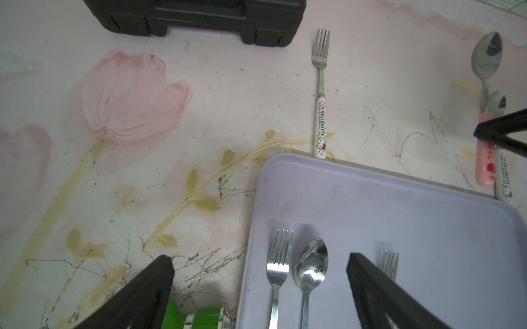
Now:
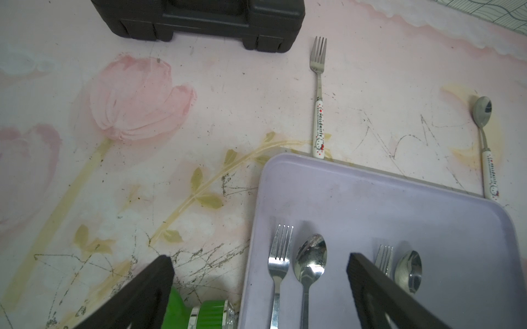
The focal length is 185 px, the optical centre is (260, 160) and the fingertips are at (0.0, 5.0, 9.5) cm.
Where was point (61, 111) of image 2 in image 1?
[52, 111]
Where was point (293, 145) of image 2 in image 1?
[293, 144]
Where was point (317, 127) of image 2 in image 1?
[319, 126]
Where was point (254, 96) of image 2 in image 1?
[253, 93]
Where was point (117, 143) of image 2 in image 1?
[110, 144]
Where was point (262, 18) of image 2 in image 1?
[261, 9]
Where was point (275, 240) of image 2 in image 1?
[274, 244]
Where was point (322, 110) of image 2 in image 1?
[324, 107]
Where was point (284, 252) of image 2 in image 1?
[283, 257]
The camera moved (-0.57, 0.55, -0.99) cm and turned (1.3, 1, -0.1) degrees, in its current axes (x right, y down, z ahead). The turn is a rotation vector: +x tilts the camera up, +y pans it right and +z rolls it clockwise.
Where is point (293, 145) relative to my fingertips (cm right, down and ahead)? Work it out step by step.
Match in image 1: (293, 144)
Lens distortion: small
With the camera's turn undone = (293, 144) rotated by (-1.3, -1, 0.1) degrees = (290, 148)
Shift in x = 290 − 293 = -3 px, too small to triangulate
Depth ≈ 24.6 cm
Right of the camera = (x − centre x) × depth ÷ focal length = (293 − 260) × 24.6 ÷ 185 = 4.4 cm
Down from the camera = (y − centre y) × depth ÷ focal length = (145 − 160) × 24.6 ÷ 185 = -2.0 cm
Offset = (right, down, depth) − fingertips = (4.4, -2.0, 24.6) − (0.0, 5.0, 9.5) = (4.4, -7.0, 15.1) cm
Would closing now pinch that exact spot? no
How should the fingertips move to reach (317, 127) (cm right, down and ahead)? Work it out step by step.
Match in image 1: (319, 126)
Lens distortion: small
With the camera's turn undone = (319, 126) rotated by (-1.3, -1, 0.1) degrees = (315, 131)
Shift in y = 131 − 127 = 4 px, too small to triangulate
Depth ≈ 24.7 cm
Right of the camera ≈ 7.6 cm
Down from the camera ≈ -4.2 cm
Offset = (right, down, depth) − fingertips = (7.6, -4.2, 24.7) − (0.0, 5.0, 9.5) = (7.6, -9.2, 15.2) cm
Would closing now pinch that exact spot? no
